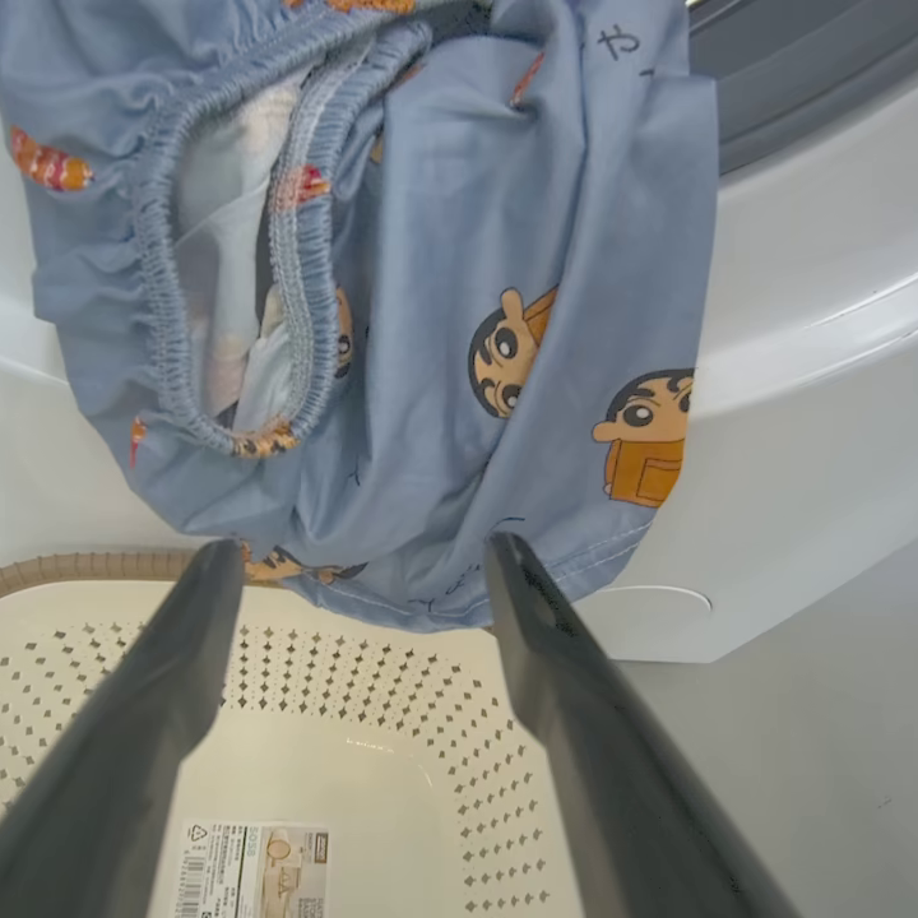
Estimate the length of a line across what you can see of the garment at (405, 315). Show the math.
Actual span ≈ 17.8 cm
Edges: (40, 315), (700, 315)
Span in the image = 700 - 40 = 660 px
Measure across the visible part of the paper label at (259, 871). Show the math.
Actual span ≈ 7.7 cm
Edges: (179, 869), (325, 873)
Span in the image = sqrt((325 - 179)^2 + (873 - 869)^2) = 146 px
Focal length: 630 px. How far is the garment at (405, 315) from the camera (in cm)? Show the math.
Depth = focal length * actual span / span in the image = 630 * 17.8 / 660 = 17.0 cm
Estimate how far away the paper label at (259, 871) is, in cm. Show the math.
Depth = focal length * actual span / span in the image = 630 * 7.7 / 146 = 33.2 cm
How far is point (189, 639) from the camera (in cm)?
8.5
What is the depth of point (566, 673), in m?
0.075
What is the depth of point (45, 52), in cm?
13.5
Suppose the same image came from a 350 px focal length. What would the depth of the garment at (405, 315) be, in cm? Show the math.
Depth = focal length * actual span / span in the image = 350 * 17.8 / 660 = 9.4 cm
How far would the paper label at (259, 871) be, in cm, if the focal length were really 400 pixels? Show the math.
Depth = focal length * actual span / span in the image = 400 * 7.7 / 146 = 21.1 cm
